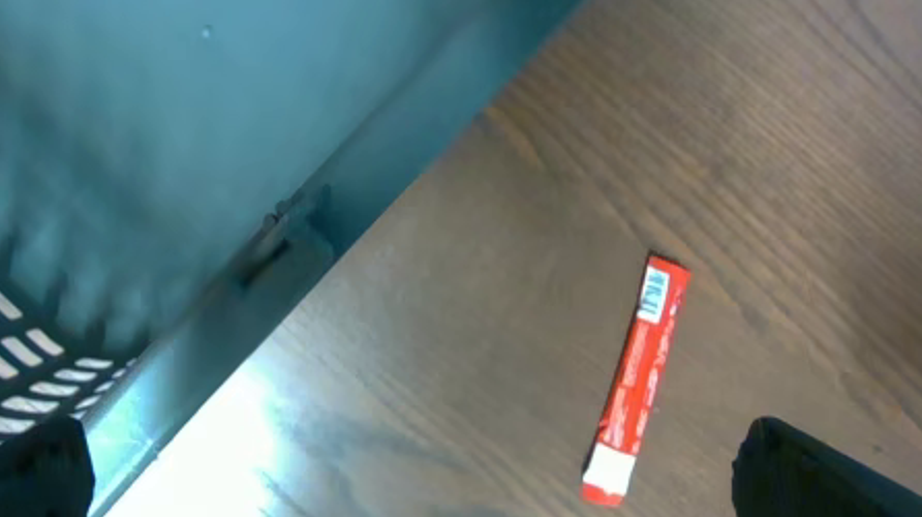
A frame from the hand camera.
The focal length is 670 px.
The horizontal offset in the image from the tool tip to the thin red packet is 15 cm to the right.
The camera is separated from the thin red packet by 43 cm.
